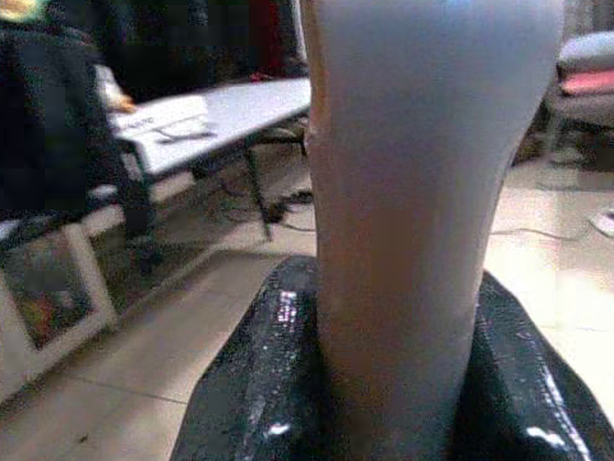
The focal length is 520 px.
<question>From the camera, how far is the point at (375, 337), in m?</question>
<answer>0.058 m</answer>
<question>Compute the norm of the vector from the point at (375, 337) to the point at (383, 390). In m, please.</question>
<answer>0.007 m</answer>
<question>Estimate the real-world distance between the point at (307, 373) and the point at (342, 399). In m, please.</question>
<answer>0.006 m</answer>
